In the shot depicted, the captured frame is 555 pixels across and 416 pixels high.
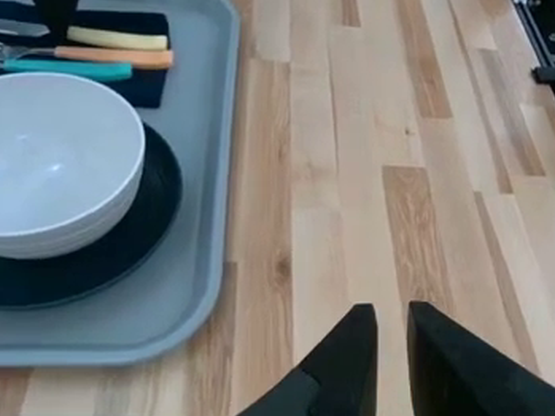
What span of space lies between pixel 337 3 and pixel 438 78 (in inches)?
6.70

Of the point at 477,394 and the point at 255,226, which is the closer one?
the point at 477,394

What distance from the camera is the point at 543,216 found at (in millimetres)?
476

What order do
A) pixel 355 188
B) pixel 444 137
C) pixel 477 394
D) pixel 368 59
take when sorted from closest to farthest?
1. pixel 477 394
2. pixel 355 188
3. pixel 444 137
4. pixel 368 59

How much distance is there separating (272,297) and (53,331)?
15.5cm

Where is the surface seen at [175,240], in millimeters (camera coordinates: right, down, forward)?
(-80, 27, 430)

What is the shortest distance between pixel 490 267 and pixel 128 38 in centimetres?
41.9

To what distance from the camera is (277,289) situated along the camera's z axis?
0.411 meters

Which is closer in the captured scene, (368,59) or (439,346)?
(439,346)

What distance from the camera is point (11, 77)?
41.3 cm

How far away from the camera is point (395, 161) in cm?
50.7

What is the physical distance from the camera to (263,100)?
1.786ft

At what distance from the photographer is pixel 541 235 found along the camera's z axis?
0.461 metres

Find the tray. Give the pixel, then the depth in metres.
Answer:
(207, 184), 0.461 metres

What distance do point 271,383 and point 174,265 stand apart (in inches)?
4.74

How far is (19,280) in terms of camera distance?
378 millimetres

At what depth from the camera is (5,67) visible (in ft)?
1.722

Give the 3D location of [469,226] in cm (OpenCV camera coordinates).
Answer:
(18.0, 1.7, 46.3)
